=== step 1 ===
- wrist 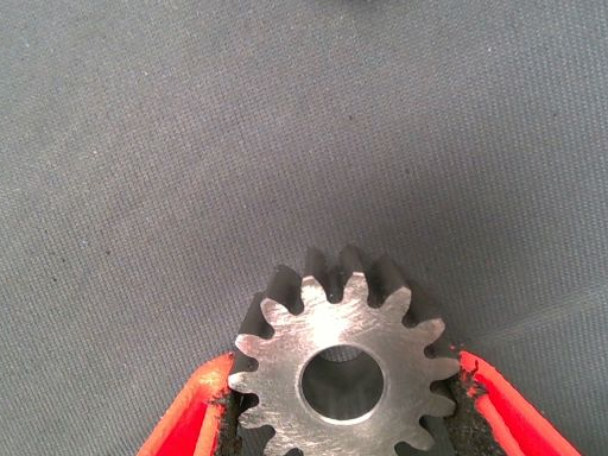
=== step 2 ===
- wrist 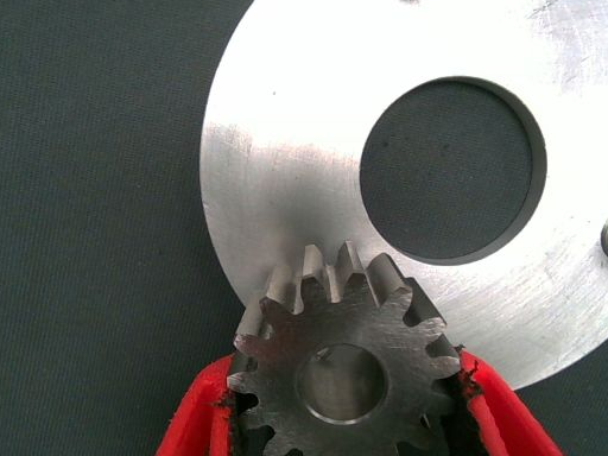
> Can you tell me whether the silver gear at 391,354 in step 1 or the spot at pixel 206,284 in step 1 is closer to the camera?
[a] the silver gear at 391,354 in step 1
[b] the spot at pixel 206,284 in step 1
[a] the silver gear at 391,354 in step 1
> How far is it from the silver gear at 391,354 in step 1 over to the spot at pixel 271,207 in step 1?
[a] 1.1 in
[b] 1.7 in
[b] 1.7 in
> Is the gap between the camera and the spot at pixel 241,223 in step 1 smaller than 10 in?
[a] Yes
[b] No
[a] Yes
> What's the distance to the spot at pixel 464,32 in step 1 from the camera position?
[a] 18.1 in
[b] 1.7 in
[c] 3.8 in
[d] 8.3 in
[c] 3.8 in
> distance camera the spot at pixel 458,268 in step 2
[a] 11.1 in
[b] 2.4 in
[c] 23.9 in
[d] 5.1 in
[d] 5.1 in
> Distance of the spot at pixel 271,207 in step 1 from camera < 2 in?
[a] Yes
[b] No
[b] No
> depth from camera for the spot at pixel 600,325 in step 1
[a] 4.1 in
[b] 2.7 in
[a] 4.1 in
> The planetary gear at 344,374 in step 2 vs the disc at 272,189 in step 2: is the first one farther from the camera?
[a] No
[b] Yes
[a] No
